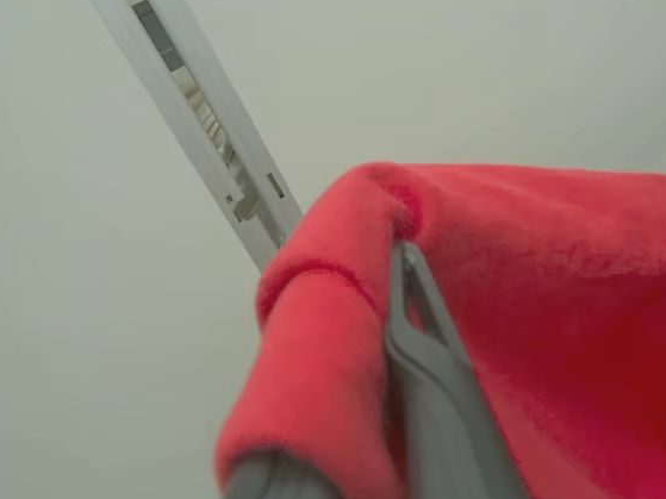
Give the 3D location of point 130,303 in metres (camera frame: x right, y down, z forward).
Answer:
(-0.236, 0.062, 0.699)

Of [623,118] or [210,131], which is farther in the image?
[623,118]

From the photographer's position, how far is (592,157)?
873 mm

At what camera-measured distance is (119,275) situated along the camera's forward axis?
0.689m

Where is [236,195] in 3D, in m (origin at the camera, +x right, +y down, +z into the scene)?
(-0.118, -0.066, 0.724)

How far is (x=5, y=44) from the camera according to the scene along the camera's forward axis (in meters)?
0.600

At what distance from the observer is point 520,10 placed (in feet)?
2.629

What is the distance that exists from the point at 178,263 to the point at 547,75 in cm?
58.6

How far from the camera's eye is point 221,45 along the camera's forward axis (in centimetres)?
68.1

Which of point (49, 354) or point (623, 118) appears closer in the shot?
point (49, 354)

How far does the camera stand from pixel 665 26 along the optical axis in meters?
0.896

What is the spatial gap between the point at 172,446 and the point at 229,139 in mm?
385

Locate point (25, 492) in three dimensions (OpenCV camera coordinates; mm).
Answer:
(-352, 279, 699)

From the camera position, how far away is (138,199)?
681 mm

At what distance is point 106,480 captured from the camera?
72.8cm

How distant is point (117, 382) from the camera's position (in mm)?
711

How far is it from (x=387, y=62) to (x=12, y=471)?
0.663m

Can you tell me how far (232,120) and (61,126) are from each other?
0.188 metres

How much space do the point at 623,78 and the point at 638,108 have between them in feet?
0.196

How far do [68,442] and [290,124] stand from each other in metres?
0.457
